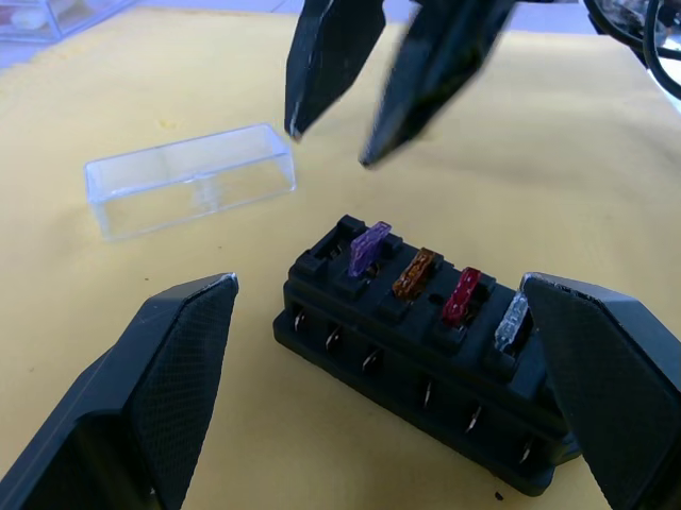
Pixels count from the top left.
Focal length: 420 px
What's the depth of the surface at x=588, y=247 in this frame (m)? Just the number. 0.196
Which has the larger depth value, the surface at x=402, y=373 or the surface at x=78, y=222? surface at x=78, y=222
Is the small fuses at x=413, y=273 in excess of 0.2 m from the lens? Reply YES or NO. NO
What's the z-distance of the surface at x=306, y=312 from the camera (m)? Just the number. 0.151
